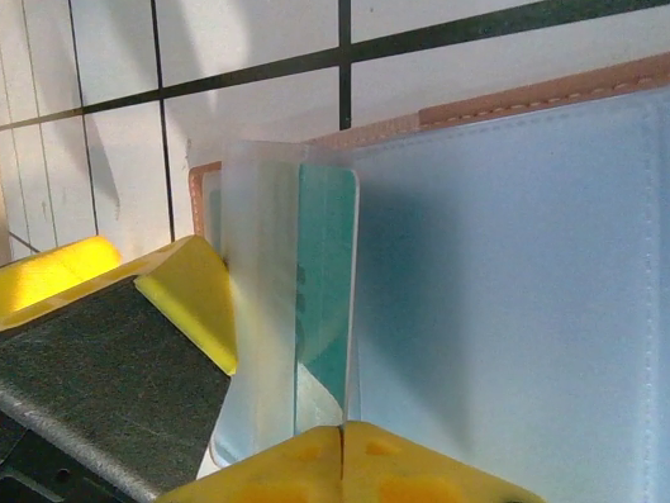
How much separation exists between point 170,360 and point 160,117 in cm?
10.9

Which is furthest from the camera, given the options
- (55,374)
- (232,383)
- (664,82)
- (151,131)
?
(151,131)

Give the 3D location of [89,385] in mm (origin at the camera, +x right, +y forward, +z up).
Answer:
(-50, 100, -27)

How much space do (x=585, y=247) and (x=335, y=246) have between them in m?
0.044

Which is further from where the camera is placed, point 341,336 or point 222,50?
point 222,50

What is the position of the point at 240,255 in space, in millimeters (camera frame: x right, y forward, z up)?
(-26, 137, -1)

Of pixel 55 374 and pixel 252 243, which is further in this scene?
pixel 252 243

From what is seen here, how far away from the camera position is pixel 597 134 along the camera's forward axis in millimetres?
74

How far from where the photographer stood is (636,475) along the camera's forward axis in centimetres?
7.5

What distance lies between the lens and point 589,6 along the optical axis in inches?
2.87

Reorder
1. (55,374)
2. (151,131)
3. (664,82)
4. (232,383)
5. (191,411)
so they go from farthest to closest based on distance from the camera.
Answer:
(151,131) → (232,383) → (191,411) → (55,374) → (664,82)

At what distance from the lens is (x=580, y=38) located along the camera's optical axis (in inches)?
2.93

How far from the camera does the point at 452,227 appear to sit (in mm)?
95

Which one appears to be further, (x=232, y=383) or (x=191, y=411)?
(x=232, y=383)

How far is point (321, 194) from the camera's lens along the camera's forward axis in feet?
0.336

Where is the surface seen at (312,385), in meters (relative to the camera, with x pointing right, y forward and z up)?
(-0.005, 0.106, -0.029)

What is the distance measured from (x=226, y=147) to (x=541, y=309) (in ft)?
0.341

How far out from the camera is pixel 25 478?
0.096m

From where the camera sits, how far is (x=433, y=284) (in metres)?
0.100

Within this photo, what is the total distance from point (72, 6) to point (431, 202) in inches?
9.24

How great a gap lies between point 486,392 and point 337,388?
0.029 meters

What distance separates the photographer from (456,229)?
0.094m

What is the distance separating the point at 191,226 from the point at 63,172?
0.174 m
